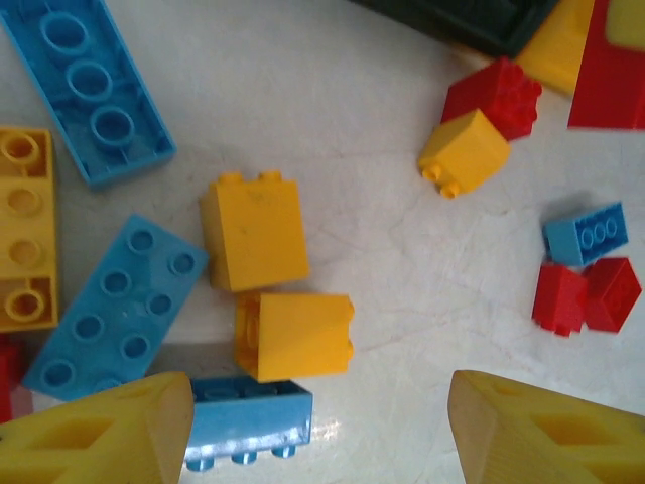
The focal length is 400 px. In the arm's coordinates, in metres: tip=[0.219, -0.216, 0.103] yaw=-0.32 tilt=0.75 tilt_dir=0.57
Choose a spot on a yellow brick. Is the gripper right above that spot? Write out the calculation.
Yellow brick: pixel (294, 336)
Spot straight below the gripper: (216, 345)
Error right in the image ≈ 0.020 m
Error up in the image ≈ 0.006 m
Image right, in the arm's axes = (cos(yaw), sin(yaw)) = (cos(-0.32), sin(-0.32)) = (0.949, -0.315)
Image up, in the arm's axes = (-sin(yaw), cos(yaw)) = (0.315, 0.949)
Move = error right · image right + error up · image up = 0.020 · (0.949, -0.315) + 0.006 · (0.315, 0.949) = (0.021, -0.001) m
Goal = tip + move = (0.219, -0.216) + (0.021, -0.001) = (0.240, -0.217) m
Length of the move = √(0.021² + (-0.001)²) = 0.021 m
Lined up (within 0.02 m)? 0.021 ≥ 0.02, so no
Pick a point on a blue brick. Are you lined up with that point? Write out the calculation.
Blue brick: pixel (247, 418)
Spot straight below the gripper: (216, 345)
Error right in the image ≈ 0.002 m
Error up in the image ≈ -0.022 m
Image right, in the arm's axes = (cos(yaw), sin(yaw)) = (cos(-0.32), sin(-0.32)) = (0.949, -0.315)
Image up, in the arm's axes = (-sin(yaw), cos(yaw)) = (0.315, 0.949)
Move = error right · image right + error up · image up = 0.002 · (0.949, -0.315) + (-0.022) · (0.315, 0.949) = (-0.005, -0.022) m
Goal = tip + move = (0.219, -0.216) + (-0.005, -0.022) = (0.214, -0.238) m
Length of the move = √((-0.005)² + (-0.022)²) = 0.023 m
Lined up (within 0.02 m)? 0.023 ≥ 0.02, so no
